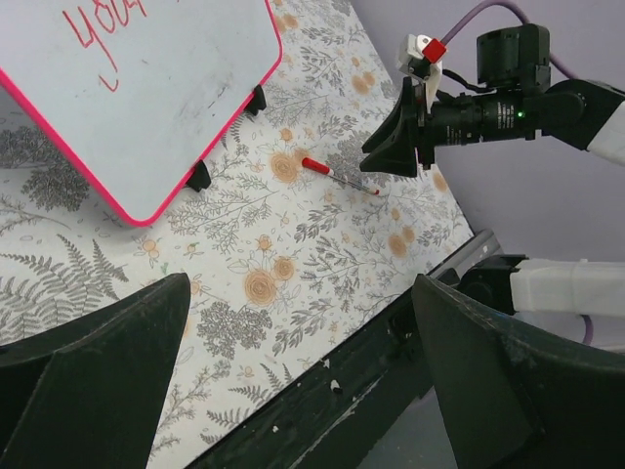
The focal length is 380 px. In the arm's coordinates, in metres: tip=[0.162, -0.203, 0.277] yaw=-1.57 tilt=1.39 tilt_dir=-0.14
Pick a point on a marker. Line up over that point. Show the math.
Marker: at (309, 163)
Spot straight below the gripper: (127, 362)
Gap right in the image ~ 0.182 m
Gap up in the image ~ 0.283 m
Image right, in the arm's axes = (cos(yaw), sin(yaw)) = (cos(-1.57), sin(-1.57)) = (0.001, -1.000)
Image up, in the arm's axes = (-sin(yaw), cos(yaw)) = (1.000, 0.001)
Move = gap right * image right + gap up * image up = 0.182 * (0.001, -1.000) + 0.283 * (1.000, 0.001) = (0.283, -0.182) m
Target = tip + move = (0.162, -0.203) + (0.283, -0.182) = (0.445, -0.385) m
Distance to move = sqrt(0.283**2 + (-0.182)**2) = 0.336 m
Lined up before moving (within 0.02 m)? 0.336 >= 0.02, so no
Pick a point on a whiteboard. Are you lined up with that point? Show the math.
Whiteboard: at (135, 85)
Spot straight below the gripper: (127, 362)
Gap right in the image ~ -0.061 m, ignoring height (the point only appears right of the landing spot because of the viewpoint)
Gap up in the image ~ 0.217 m
Image right, in the arm's axes = (cos(yaw), sin(yaw)) = (cos(-1.57), sin(-1.57)) = (0.001, -1.000)
Image up, in the arm's axes = (-sin(yaw), cos(yaw)) = (1.000, 0.001)
Move = gap right * image right + gap up * image up = -0.061 * (0.001, -1.000) + 0.217 * (1.000, 0.001) = (0.217, 0.061) m
Target = tip + move = (0.162, -0.203) + (0.217, 0.061) = (0.379, -0.142) m
Distance to move = sqrt(0.217**2 + 0.061**2) = 0.225 m
Lined up (within 0.02 m)? 0.225 >= 0.02, so no
